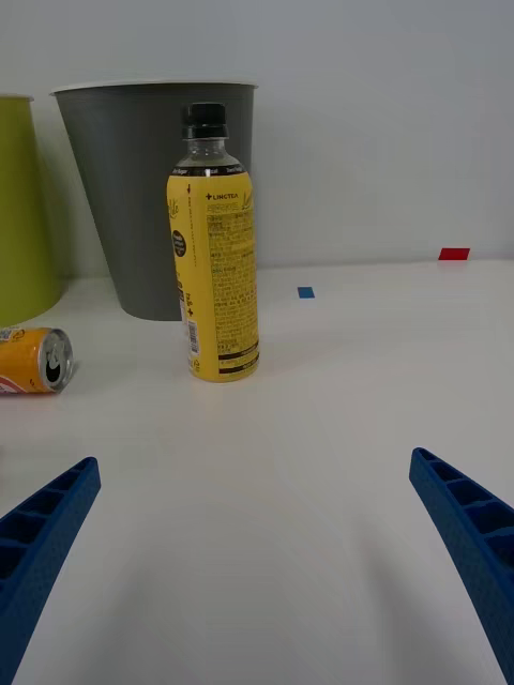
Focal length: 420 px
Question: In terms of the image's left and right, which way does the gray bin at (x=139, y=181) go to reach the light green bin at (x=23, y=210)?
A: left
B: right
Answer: A

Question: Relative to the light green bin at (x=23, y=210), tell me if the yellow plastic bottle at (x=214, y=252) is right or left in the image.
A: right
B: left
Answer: A

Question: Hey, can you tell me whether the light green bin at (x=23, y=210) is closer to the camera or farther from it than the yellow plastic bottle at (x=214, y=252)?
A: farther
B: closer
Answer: A

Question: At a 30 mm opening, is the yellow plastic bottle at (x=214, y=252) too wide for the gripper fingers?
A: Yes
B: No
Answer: A

